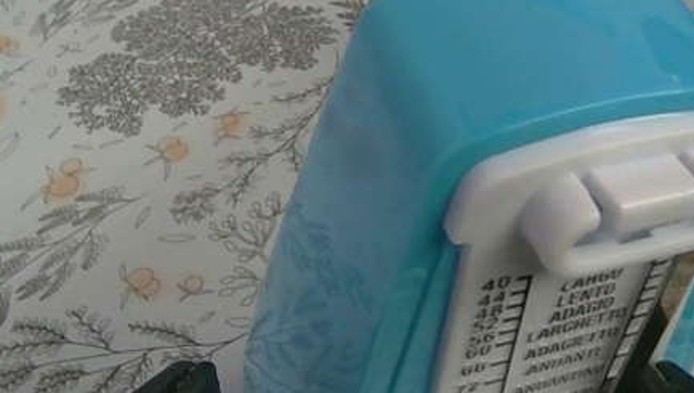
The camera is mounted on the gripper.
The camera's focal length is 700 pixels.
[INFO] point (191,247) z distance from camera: 11 in
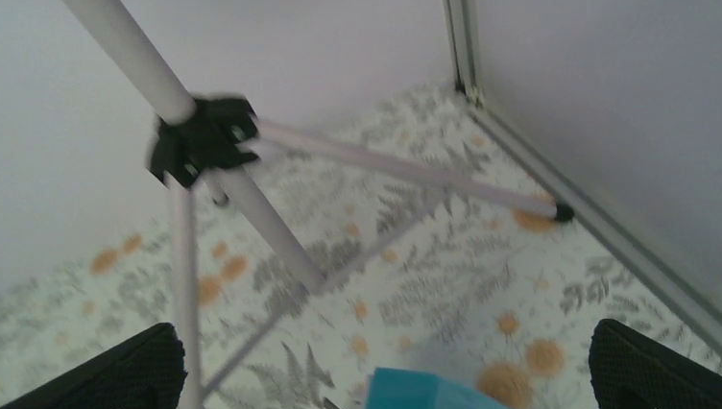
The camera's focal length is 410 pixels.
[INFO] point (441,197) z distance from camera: 18 in
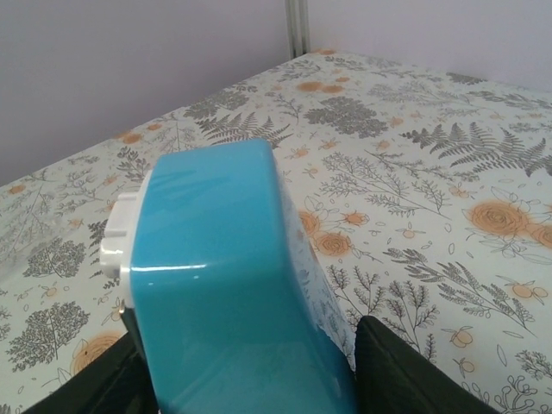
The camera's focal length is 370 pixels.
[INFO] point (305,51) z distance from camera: 30 in
